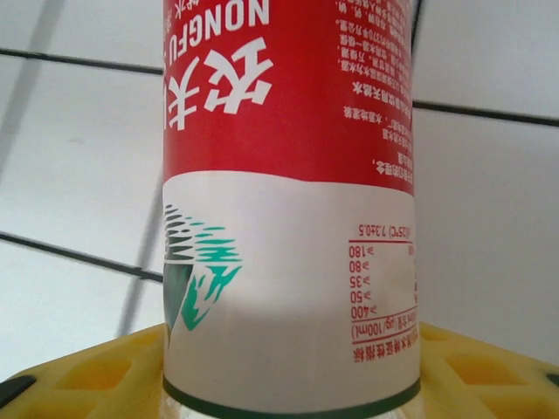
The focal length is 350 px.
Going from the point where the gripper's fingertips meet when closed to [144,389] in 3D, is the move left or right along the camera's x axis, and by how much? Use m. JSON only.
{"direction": "left", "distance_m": 0.027}

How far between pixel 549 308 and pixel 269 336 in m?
0.130

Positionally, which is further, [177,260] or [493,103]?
[493,103]

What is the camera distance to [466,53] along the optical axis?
152 mm

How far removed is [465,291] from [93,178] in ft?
0.585

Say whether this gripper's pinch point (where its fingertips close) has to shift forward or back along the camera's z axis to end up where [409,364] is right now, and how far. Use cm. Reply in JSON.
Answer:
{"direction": "back", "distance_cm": 3.1}

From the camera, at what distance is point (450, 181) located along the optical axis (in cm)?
14.4

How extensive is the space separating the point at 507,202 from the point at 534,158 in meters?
0.022

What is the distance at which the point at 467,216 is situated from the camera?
0.140 meters

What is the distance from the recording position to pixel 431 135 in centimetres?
14.8

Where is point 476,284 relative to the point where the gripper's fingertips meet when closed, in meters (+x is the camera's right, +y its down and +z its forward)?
(0.076, -0.006, 0.042)

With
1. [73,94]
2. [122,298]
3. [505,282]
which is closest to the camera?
[505,282]

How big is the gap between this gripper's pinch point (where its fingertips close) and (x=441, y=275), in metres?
0.078

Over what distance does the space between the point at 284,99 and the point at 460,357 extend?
6.1 centimetres

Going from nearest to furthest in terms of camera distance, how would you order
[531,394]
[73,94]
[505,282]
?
1. [531,394]
2. [505,282]
3. [73,94]

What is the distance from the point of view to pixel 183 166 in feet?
0.210

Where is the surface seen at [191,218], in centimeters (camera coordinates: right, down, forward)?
(-1.6, 0.1, 6.2)

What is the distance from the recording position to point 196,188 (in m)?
0.061

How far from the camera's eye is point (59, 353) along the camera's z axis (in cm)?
15.9

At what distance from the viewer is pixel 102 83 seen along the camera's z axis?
18.2 cm

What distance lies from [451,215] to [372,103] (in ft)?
0.324

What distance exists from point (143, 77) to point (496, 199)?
0.578 ft

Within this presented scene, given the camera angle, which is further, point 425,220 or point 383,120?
point 425,220

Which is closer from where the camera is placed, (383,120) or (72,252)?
(383,120)

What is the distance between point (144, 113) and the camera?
17.4cm

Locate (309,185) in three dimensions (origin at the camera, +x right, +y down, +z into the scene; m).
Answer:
(0.005, -0.004, 0.056)

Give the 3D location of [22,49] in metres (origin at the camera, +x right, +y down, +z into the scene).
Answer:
(-0.147, -0.094, 0.195)
